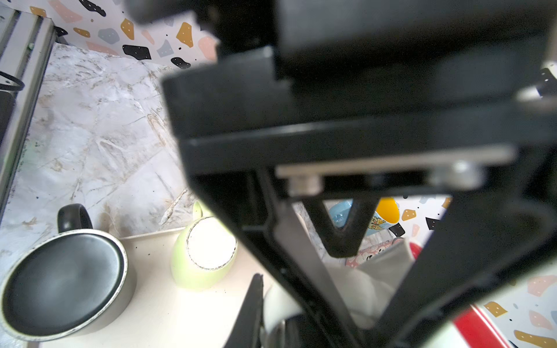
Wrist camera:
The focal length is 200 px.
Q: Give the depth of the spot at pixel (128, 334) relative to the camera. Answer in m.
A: It's about 0.229 m away.
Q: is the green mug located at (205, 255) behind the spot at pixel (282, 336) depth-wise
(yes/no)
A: Yes
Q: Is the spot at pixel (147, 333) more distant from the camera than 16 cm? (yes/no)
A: Yes
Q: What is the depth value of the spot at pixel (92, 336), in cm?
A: The spot at pixel (92, 336) sits about 21.7 cm away.
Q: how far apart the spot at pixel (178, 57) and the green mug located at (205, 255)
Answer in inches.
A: Close to 21.0 in.
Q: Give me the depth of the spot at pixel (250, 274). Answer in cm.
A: I'd estimate 32.2 cm.
